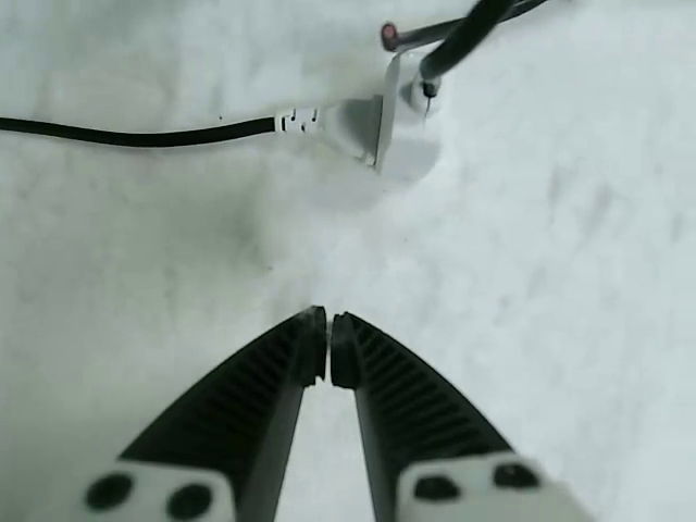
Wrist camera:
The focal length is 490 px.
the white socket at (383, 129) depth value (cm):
15.9
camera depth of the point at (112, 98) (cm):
18.8
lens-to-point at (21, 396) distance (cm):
18.5
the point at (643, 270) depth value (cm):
18.8
